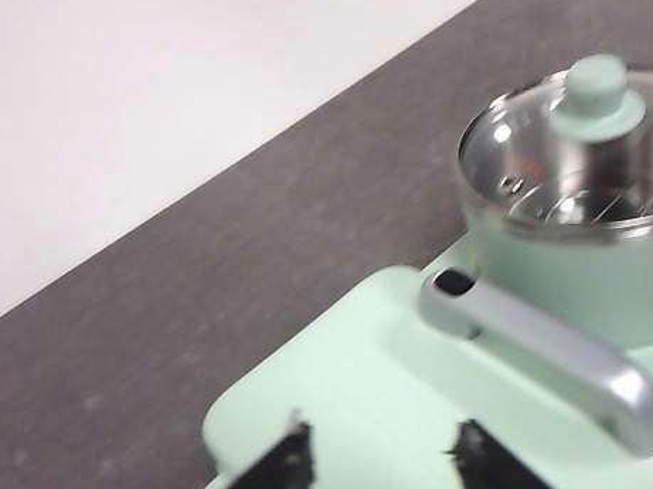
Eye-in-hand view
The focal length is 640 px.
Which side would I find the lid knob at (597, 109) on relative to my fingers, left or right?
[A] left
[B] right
B

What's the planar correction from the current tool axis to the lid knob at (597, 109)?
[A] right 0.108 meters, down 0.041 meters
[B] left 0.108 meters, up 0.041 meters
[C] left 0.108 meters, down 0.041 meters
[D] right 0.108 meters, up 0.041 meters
D

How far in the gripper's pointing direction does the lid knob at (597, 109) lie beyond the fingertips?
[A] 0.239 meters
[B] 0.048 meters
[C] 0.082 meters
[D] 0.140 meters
A

